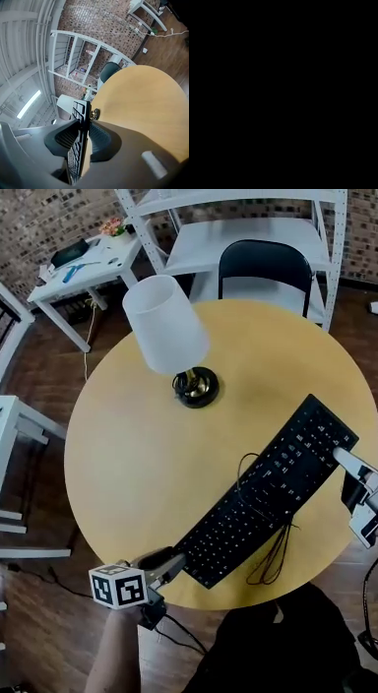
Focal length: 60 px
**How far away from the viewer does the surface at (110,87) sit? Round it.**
0.5 m

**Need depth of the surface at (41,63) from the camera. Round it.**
1.2 m

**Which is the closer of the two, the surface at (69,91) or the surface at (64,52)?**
the surface at (64,52)

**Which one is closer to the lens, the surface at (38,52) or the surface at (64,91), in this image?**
the surface at (38,52)

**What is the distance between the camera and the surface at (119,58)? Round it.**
0.9 m

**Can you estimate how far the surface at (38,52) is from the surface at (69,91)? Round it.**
1.9 m

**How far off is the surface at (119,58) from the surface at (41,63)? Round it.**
2.3 m

